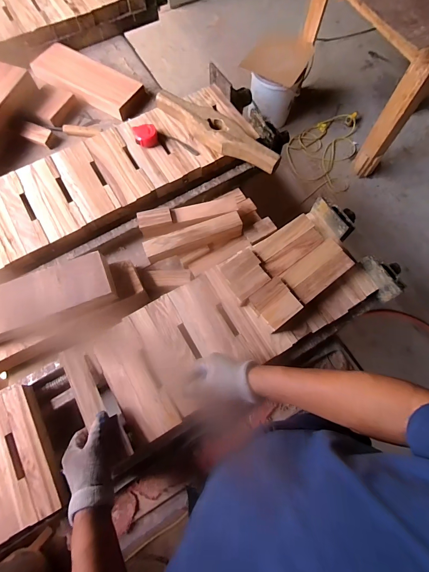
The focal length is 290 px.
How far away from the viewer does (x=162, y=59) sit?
6.364ft

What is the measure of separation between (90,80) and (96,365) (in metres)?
0.946

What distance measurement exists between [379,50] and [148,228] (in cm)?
242.4

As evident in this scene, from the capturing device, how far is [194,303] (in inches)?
27.07

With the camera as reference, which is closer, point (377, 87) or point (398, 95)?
point (398, 95)

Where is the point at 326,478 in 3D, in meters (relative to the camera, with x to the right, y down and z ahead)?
(0.102, 0.176, 0.269)

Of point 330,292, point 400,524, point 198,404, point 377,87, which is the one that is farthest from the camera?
point 377,87

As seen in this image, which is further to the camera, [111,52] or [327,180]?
[327,180]

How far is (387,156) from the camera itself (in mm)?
1832

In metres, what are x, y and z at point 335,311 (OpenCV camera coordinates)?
(0.280, 0.058, 0.681)

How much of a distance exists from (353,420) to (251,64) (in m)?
1.901

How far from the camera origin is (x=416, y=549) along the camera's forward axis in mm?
184

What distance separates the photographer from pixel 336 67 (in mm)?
2285

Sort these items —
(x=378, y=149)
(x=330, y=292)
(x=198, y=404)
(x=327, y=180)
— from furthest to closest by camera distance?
(x=327, y=180) > (x=378, y=149) > (x=330, y=292) > (x=198, y=404)

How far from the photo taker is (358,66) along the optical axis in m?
2.204

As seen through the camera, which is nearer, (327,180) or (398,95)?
(398,95)

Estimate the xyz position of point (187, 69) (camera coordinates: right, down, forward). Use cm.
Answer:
(-18.2, -147.8, 200.6)

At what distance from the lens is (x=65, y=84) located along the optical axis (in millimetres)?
989

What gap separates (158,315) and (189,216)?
26.5cm

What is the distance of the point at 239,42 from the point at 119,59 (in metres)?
1.594

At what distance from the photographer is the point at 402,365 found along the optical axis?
152.2 centimetres

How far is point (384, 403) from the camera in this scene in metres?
0.384

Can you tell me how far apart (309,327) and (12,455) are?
2.176 feet
